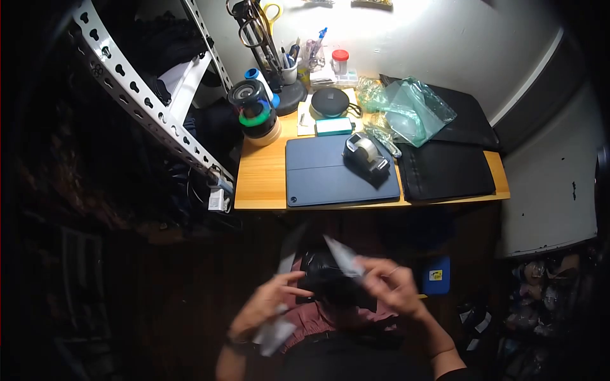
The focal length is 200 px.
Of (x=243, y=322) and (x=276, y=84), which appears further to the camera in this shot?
(x=276, y=84)

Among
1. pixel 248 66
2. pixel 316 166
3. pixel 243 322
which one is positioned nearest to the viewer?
pixel 243 322

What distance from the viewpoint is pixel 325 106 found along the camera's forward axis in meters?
0.44

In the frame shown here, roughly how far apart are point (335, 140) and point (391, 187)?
165 mm

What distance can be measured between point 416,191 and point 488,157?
316 mm

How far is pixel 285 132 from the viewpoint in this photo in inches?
18.40

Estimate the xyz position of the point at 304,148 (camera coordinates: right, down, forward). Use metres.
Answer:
(-0.019, -0.100, 0.436)

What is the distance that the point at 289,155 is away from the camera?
434 millimetres

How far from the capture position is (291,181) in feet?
1.36

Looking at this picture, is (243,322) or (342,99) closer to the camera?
(243,322)

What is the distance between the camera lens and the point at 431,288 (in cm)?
53.9

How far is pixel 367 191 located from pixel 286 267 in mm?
283

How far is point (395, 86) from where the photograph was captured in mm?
460

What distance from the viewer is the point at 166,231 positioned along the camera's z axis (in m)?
0.79

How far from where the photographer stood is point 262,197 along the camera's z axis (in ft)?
1.36

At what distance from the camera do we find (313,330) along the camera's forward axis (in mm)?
366

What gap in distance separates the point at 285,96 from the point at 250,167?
0.21 meters

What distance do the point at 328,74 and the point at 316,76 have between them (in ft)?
0.12

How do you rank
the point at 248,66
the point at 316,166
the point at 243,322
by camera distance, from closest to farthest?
the point at 243,322 → the point at 316,166 → the point at 248,66

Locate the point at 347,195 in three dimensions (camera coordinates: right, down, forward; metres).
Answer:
(0.070, 0.006, 0.392)

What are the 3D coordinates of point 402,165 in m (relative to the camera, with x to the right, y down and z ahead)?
(0.205, -0.062, 0.408)

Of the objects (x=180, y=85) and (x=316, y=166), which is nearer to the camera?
(x=180, y=85)

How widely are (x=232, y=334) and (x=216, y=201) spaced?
28.7 cm
